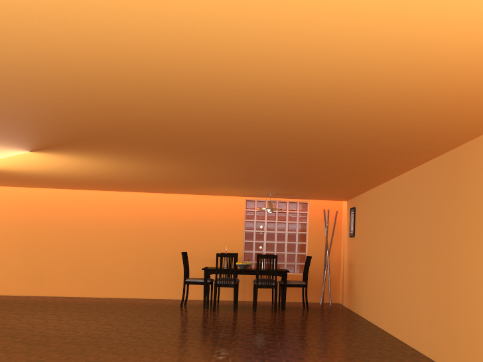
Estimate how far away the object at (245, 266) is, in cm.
882.0
